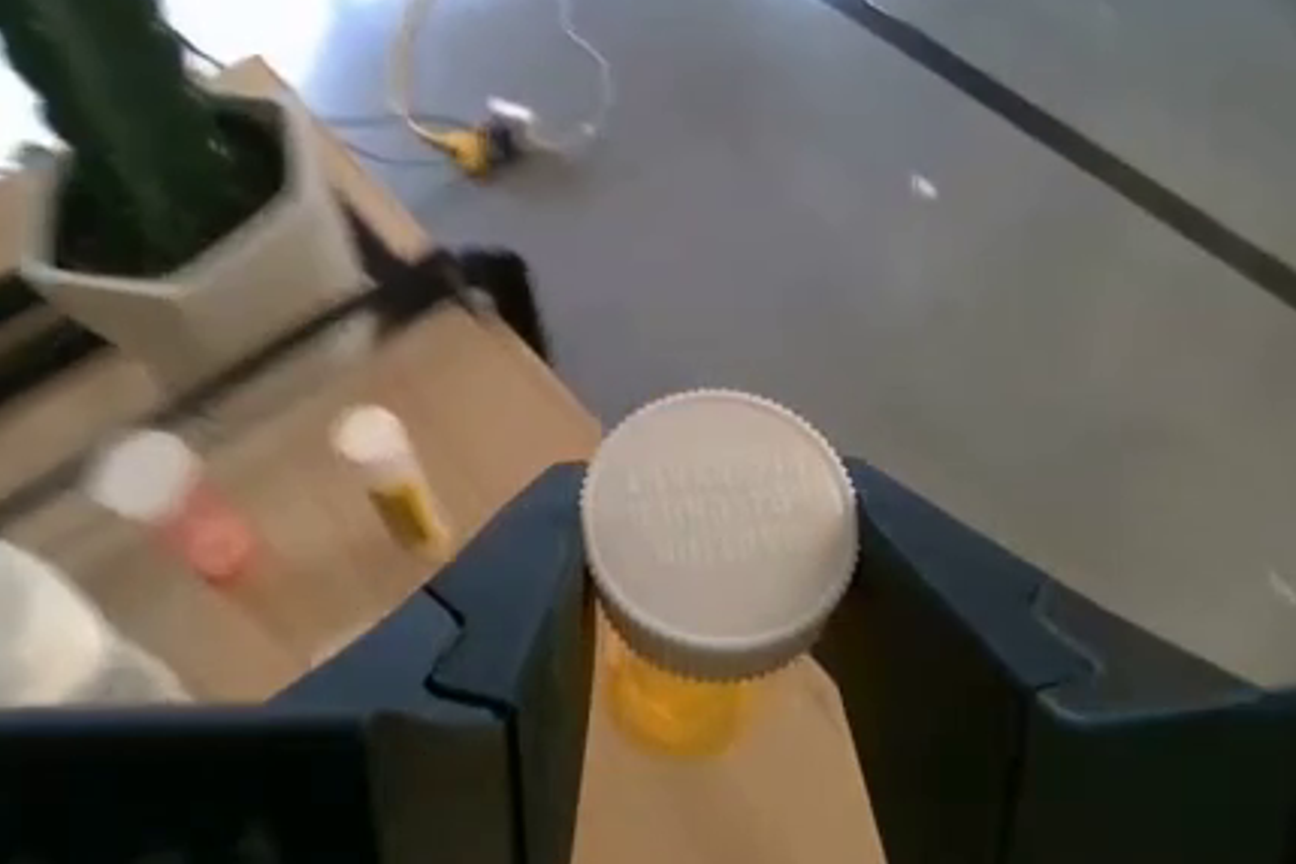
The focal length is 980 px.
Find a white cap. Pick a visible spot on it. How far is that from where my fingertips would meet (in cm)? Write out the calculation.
Where the fingertips would meet: pixel (712, 500), depth ~ 10.9 cm
White cap: pixel (717, 496), depth ~ 9.0 cm
Forward = object depth - fingertip depth = 9.0 - 10.9 = -1.9 cm
Right of the fingertips ~ -0.1 cm
Down from the fingertips ~ -0.3 cm
Total distance = sqrt(forward**2 + right**2 + down**2) = sqrt((-1.9)**2 + (-0.1)**2 + (-0.3)**2) = 1.9 cm
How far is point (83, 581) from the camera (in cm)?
33.1
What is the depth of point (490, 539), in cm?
8.4
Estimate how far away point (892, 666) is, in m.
0.081
